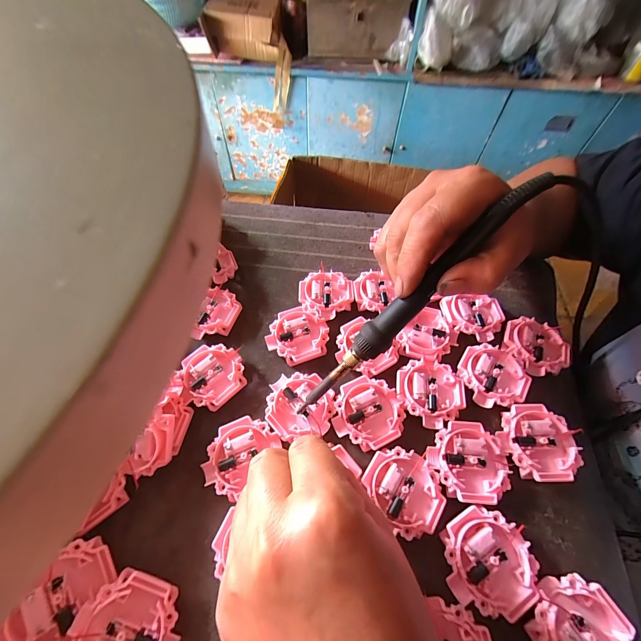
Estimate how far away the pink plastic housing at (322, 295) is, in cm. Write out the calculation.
Edge pixels: (298, 295), (354, 295)
Physical size ~ 5.5 cm
Size in pixels = 354 - 298 = 56 px
Focal length ~ 300 px
Depth = focal length * physical size / size in pixels = 300 * 5.5 / 56 = 29.5 cm
